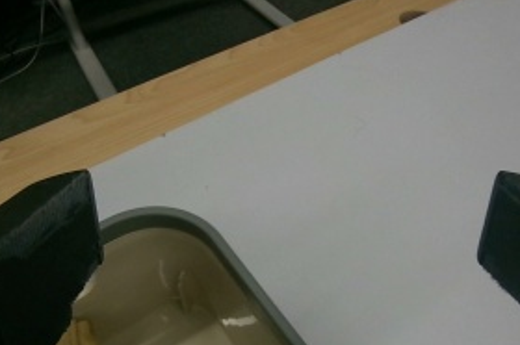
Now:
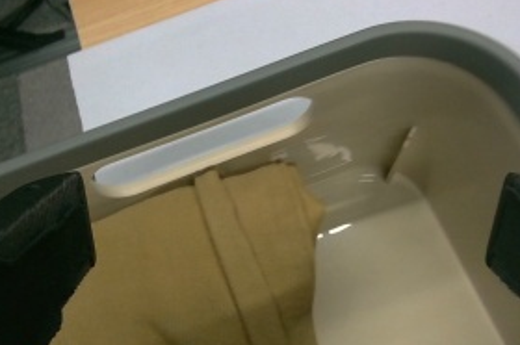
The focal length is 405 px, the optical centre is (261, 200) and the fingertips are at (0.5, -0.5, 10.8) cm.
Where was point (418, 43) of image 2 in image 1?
[156, 220]
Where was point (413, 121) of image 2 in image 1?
[179, 267]
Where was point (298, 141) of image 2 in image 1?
[87, 302]
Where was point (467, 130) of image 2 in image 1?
[207, 269]
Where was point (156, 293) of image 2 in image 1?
out of view
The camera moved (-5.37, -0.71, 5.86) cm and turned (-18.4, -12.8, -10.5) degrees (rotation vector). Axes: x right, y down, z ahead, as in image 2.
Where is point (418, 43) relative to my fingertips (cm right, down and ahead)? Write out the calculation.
Same point in image 1: (156, 220)
Lens distortion: small
Corrected for the turn = (156, 220) rotated by (18.4, 12.8, 10.5) degrees = (257, 77)
Disparity in x = 257 - 418 = -161 px
Pixels from centre = 257 - 261 = -4 px
Depth = (focal length * move right - pixels from centre * move ahead) / disparity = (405 * (-5.37) - (-4) * 5.86) / (-161) = (-2174.85 - (-23.44)) / (-161) = -2151.41 / (-161) = 13.4 cm
Right of the camera = (x - centre x) * depth / focal length = (418 - 261) * 13.4 / 405 = 5.2 cm
Down from the camera = (y - centre y) * depth / focal length = (43 - 200) * 13.4 / 405 = -5.2 cm
Offset = (right, down, depth) - fingertips = (5.2, -5.2, 13.4) - (0.5, -0.5, 10.8) = (4.7, -4.7, 2.6) cm
Between the fingers? no
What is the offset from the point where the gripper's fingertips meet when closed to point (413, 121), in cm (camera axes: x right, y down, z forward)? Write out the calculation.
Same point in image 1: (179, 267)
Lens distortion: small
Corrected for the turn = (179, 267) rotated by (18.4, 12.8, 10.5) degrees = (272, 128)
Disparity in x = 272 - 413 = -141 px
Pixels from centre = 272 - 261 = 11 px
Depth = (focal length * move right - pixels from centre * move ahead) / disparity = (405 * (-5.37) - 11 * 5.86) / (-141) = (-2174.85 - 64.46) / (-141) = -2239.31 / (-141) = 15.9 cm
Right of the camera = (x - centre x) * depth / focal length = (413 - 261) * 15.9 / 405 = 6.0 cm
Down from the camera = (y - centre y) * depth / focal length = (121 - 200) * 15.9 / 405 = -3.1 cm
Offset = (right, down, depth) - fingertips = (6.0, -3.1, 15.9) - (0.5, -0.5, 10.8) = (5.5, -2.6, 5.1) cm
Between the fingers? no
